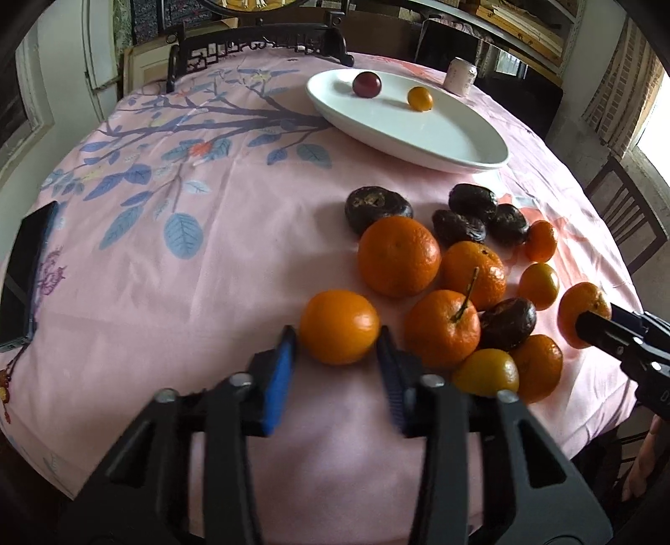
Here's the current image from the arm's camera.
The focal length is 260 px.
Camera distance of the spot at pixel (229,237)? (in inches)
6.1 in
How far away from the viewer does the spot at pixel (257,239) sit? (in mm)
157 mm
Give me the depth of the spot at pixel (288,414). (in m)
0.102 m
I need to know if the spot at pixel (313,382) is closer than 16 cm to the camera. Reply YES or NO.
YES
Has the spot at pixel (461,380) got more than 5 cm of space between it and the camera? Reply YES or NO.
YES
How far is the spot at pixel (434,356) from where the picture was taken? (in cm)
11.1 cm
